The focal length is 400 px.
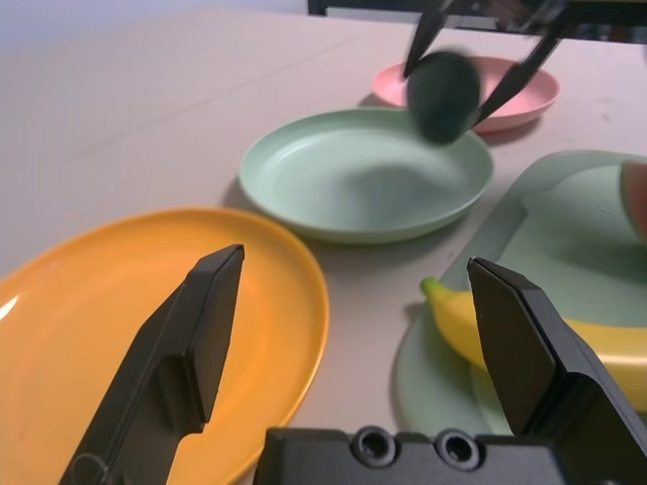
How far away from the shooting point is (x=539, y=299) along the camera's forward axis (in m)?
0.09

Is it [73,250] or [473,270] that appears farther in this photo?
[73,250]

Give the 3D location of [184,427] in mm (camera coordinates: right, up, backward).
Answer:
(-31, -40, -87)

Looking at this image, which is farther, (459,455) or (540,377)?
(540,377)

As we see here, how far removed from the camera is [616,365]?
16.2cm

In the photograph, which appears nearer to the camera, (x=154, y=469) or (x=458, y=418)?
(x=154, y=469)

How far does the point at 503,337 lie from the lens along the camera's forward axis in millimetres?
100

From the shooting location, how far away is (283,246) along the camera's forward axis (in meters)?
0.27

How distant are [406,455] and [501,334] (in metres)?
0.06

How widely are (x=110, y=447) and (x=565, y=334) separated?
0.09 meters

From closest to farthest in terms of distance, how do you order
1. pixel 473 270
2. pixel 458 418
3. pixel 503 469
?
pixel 503 469 → pixel 473 270 → pixel 458 418

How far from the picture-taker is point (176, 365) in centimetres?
7.9

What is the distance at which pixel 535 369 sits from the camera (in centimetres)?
8.5

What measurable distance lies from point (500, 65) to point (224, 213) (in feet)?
1.28

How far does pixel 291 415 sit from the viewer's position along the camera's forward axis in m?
0.18

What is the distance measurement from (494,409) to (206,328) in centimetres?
14.7

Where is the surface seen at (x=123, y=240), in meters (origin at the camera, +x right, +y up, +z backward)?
(-0.145, 0.003, -0.289)

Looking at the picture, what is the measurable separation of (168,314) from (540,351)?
0.08m

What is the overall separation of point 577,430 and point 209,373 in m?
0.08

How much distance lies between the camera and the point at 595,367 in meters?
0.08

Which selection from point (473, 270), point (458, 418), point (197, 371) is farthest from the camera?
point (458, 418)

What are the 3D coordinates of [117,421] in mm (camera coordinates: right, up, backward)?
(-34, -29, -65)

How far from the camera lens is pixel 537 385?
0.08 m
